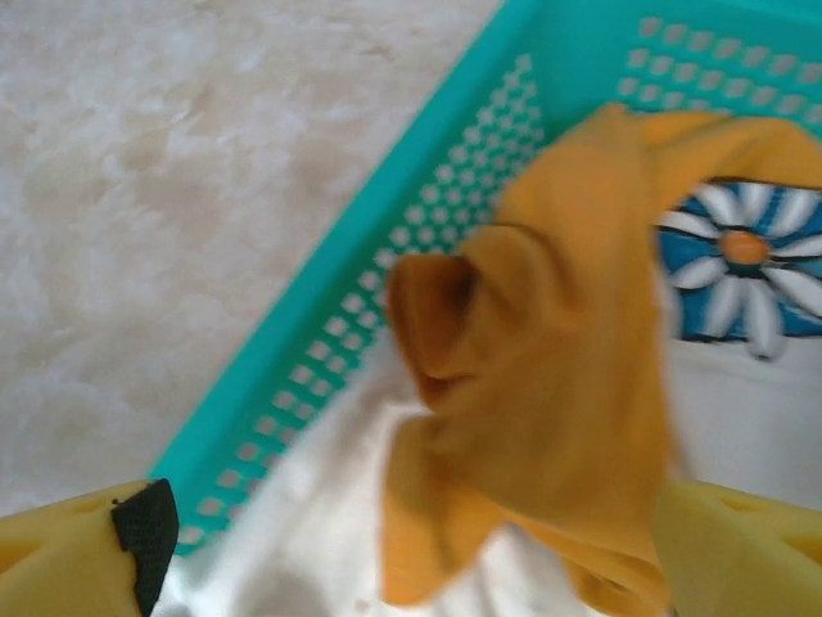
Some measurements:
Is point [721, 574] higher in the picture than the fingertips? no
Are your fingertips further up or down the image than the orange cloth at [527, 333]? down
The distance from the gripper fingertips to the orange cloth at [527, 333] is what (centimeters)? 8.6 cm
